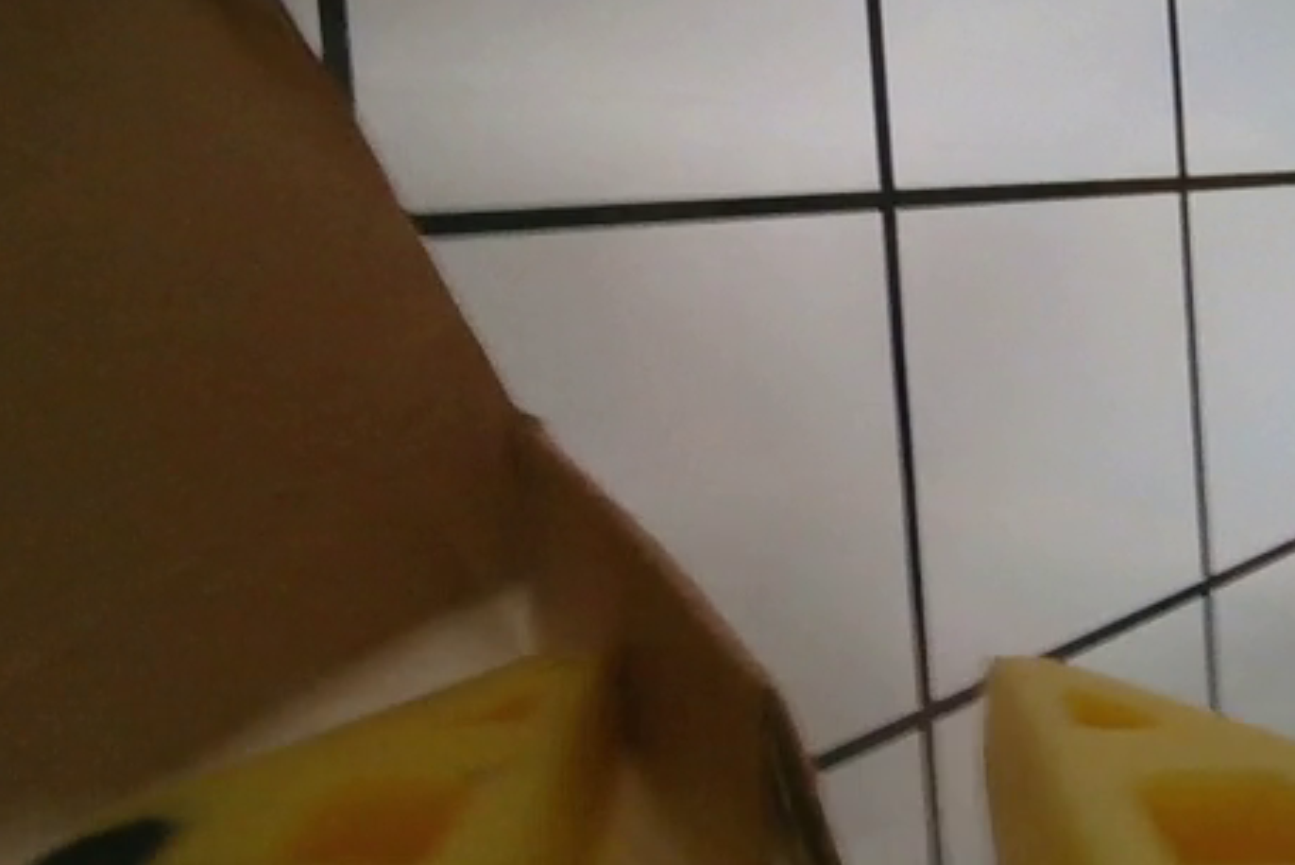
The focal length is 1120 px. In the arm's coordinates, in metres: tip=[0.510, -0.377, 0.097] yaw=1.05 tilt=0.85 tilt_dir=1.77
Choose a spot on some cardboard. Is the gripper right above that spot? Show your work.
Cardboard: pixel (208, 446)
Spot straight below the gripper: (449, 579)
Error right in the image ≈ -0.029 m
Error up in the image ≈ 0.019 m
Image right, in the arm's axes = (cos(yaw), sin(yaw)) = (cos(1.05), sin(1.05)) = (0.498, 0.867)
Image up, in the arm's axes = (-sin(yaw), cos(yaw)) = (-0.867, 0.498)
Move = error right * image right + error up * image up = -0.029 * (0.498, 0.867) + 0.019 * (-0.867, 0.498) = (-0.031, -0.016) m
Goal = tip + move = (0.510, -0.377) + (-0.031, -0.016) = (0.479, -0.393) m
Distance to move = sqrt((-0.031)^2 + (-0.016)^2) = 0.035 m
Lined up (within 0.02 m)? 0.035 >= 0.02, so no
